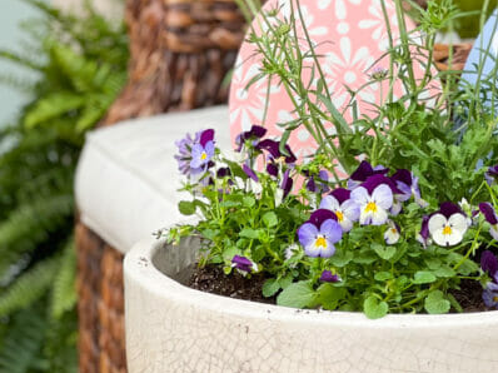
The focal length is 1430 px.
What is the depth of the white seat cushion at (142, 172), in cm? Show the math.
Opposite edges: (82, 149), (229, 149)
Real size ≈ 17.8 cm
Size in the image = 229 − 82 = 147 px
Distance = focal length × real size / size in the image = 1430 × 17.8 / 147 = 173.2 cm
